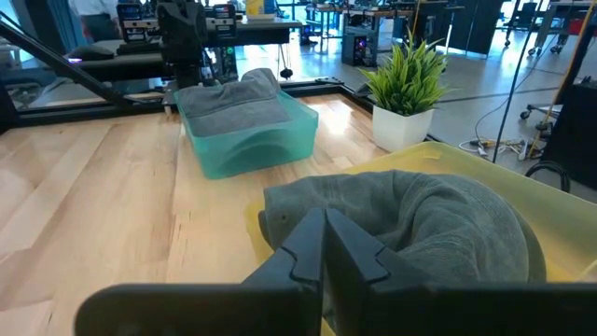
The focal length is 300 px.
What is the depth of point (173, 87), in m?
0.74
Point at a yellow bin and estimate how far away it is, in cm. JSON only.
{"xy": [561, 215], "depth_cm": 25.7}
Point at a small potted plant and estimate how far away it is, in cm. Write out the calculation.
Pixel: (407, 90)
Edge pixels: (375, 98), (441, 86)
Span in the image = √((441 − 375)² + (98 − 86)²) = 67 px
Actual span ≈ 9.4 cm
Distance = focal length × actual span / span in the image = 300 × 9.4 / 67 = 42.1 cm
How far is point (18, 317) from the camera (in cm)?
25.0
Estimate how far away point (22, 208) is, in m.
0.37
